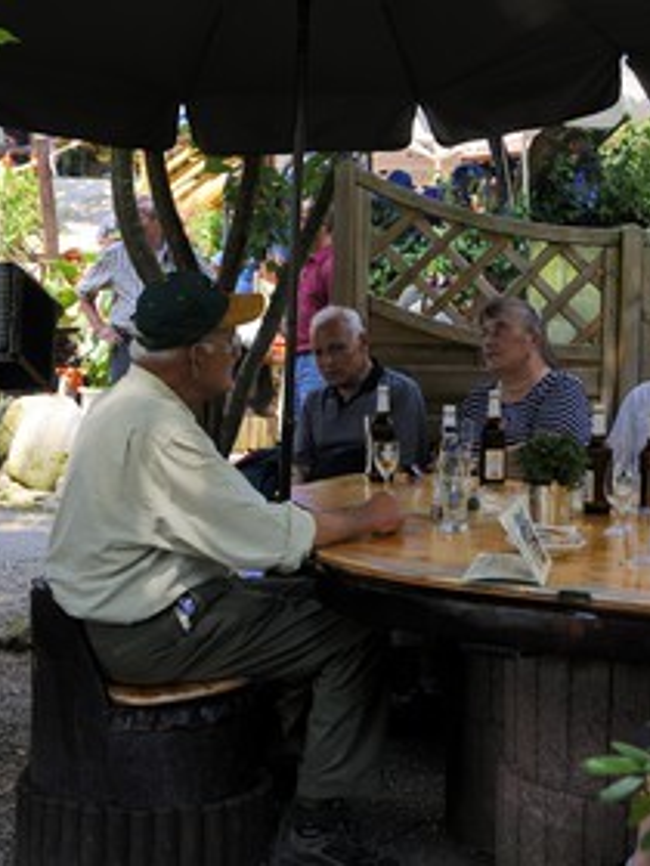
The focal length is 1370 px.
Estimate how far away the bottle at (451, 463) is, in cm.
303.4
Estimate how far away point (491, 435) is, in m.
3.796
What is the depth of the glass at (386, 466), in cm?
348.0
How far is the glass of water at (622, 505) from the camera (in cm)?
298.0
